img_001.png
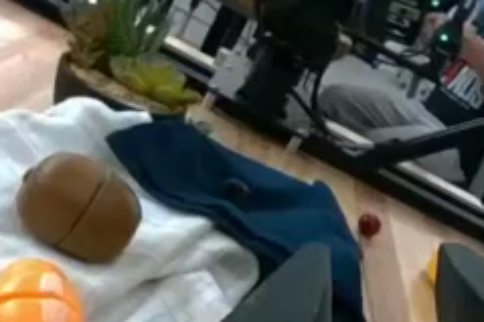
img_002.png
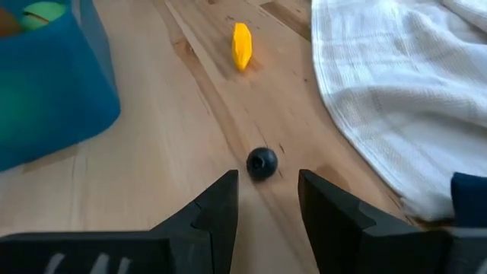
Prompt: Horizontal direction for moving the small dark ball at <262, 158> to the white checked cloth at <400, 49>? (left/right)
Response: right

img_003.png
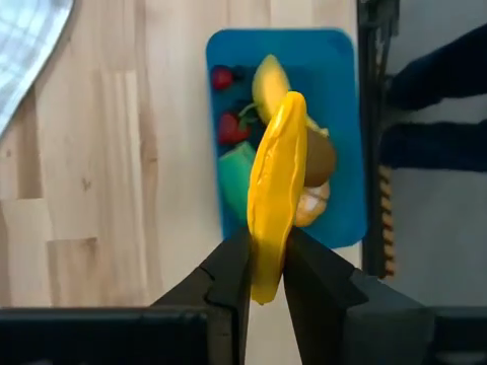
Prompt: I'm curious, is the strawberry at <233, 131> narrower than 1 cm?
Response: no

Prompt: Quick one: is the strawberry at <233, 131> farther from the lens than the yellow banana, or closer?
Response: farther

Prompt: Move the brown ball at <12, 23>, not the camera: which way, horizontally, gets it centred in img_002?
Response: right

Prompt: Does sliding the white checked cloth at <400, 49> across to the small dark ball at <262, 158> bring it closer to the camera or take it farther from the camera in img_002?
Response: closer

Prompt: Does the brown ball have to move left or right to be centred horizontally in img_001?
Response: right

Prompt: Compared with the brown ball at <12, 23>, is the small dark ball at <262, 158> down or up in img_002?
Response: down

